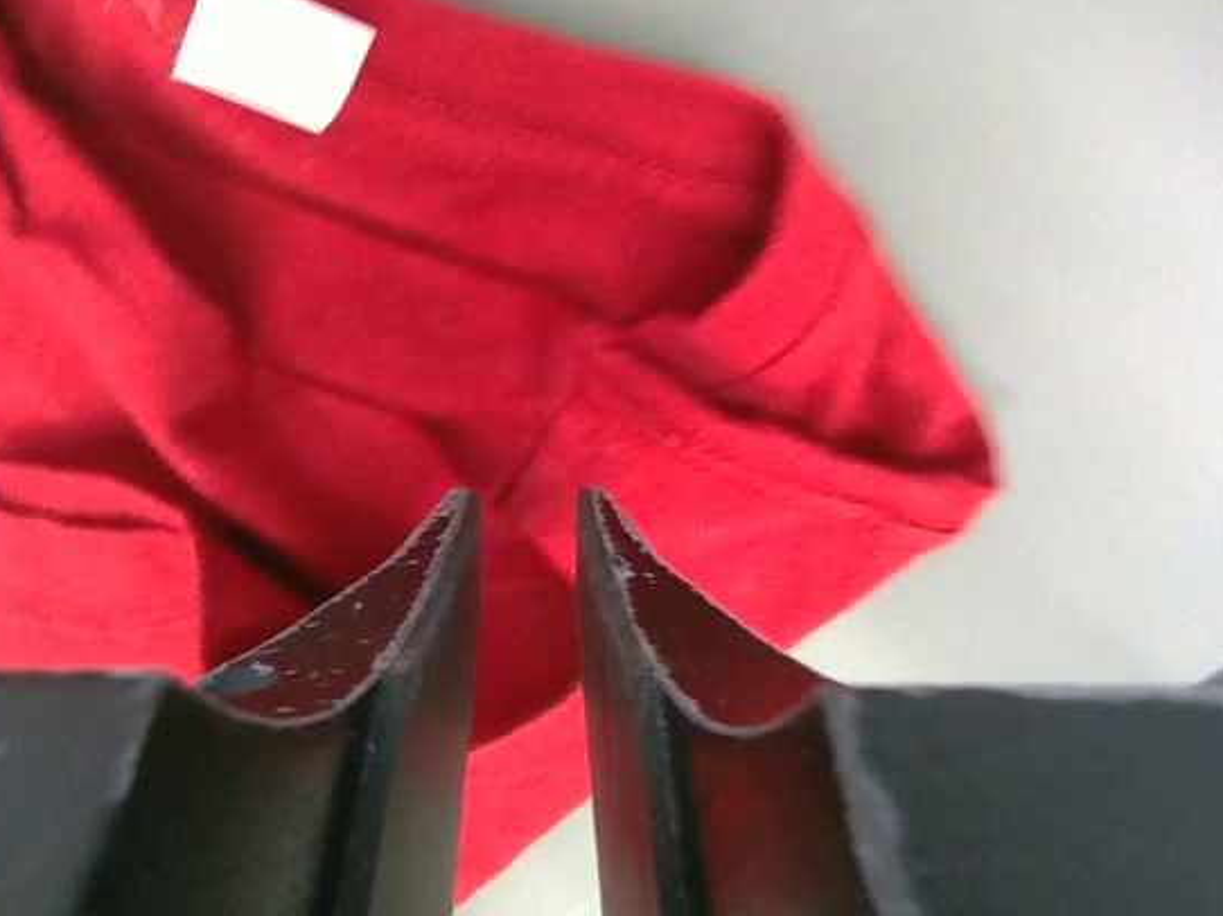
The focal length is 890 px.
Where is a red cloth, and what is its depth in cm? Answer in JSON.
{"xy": [278, 332], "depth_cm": 17.8}
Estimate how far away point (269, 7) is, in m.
0.14
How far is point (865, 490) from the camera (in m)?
0.17
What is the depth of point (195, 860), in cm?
3.5
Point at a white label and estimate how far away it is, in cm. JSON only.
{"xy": [274, 46], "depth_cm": 14.0}
